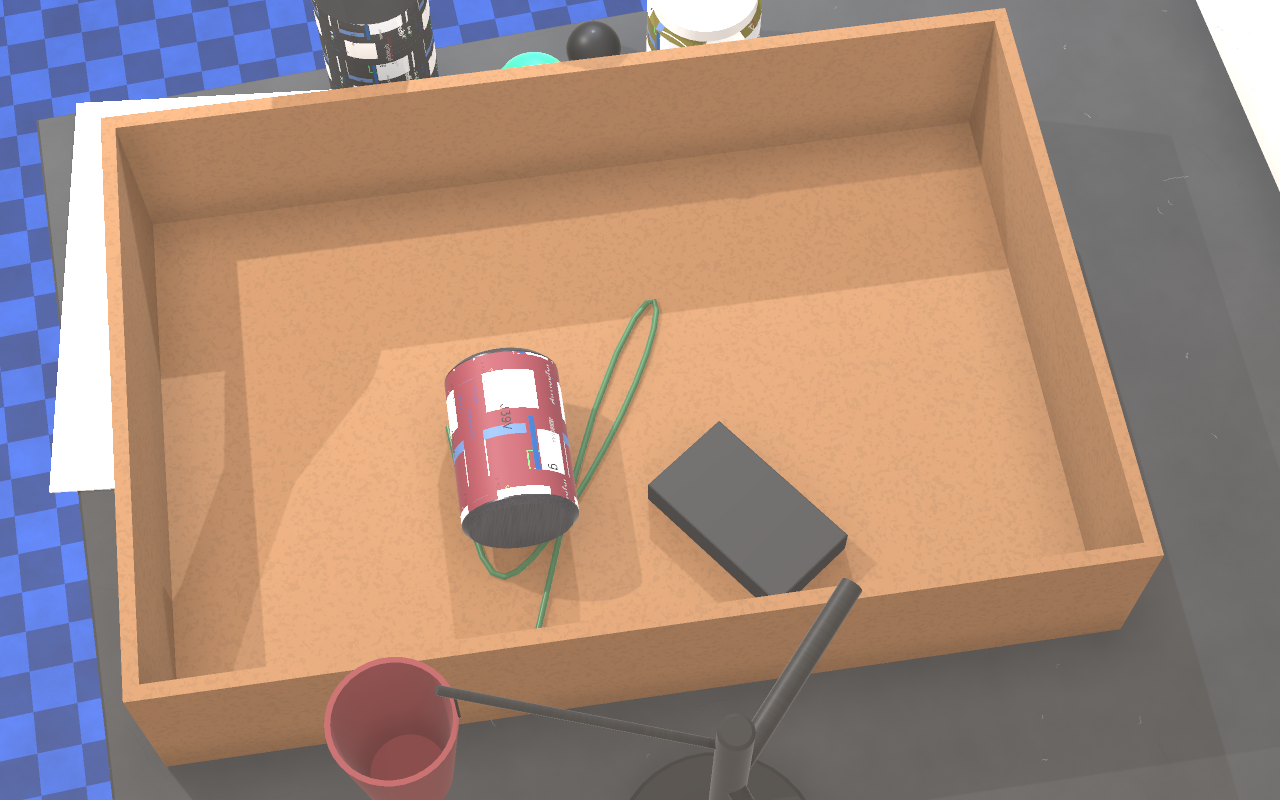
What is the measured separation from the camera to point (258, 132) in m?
1.352

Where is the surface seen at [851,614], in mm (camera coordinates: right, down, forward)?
(124, 125, 1199)

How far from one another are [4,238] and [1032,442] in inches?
58.74

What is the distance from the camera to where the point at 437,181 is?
143.5 centimetres

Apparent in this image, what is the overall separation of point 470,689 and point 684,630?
136mm

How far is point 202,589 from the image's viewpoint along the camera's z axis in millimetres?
1304

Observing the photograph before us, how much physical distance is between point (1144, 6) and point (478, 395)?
605 millimetres

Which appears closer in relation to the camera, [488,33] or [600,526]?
[600,526]

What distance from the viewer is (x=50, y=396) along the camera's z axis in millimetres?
2333

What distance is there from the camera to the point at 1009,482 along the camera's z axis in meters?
1.340

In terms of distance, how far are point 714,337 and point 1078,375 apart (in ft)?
0.818

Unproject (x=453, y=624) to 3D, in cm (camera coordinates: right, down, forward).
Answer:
(-11.8, 14.2, 129.4)

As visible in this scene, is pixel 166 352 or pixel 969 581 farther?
pixel 166 352

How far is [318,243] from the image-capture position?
142.2 cm

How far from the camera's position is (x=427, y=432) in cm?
135.6

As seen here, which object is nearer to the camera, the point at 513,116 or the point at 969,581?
the point at 969,581

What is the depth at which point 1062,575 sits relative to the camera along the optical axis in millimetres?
1195
